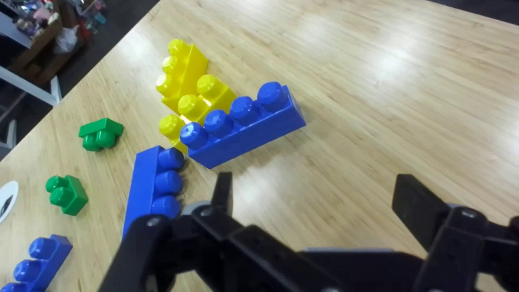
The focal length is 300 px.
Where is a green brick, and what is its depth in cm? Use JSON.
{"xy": [69, 198], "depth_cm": 42.3}
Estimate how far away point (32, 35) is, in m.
2.206
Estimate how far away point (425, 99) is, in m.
0.267
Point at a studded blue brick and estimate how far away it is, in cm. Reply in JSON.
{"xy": [155, 185], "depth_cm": 33.3}
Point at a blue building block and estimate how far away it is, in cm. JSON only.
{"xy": [260, 120], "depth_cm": 29.4}
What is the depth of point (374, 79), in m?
0.304
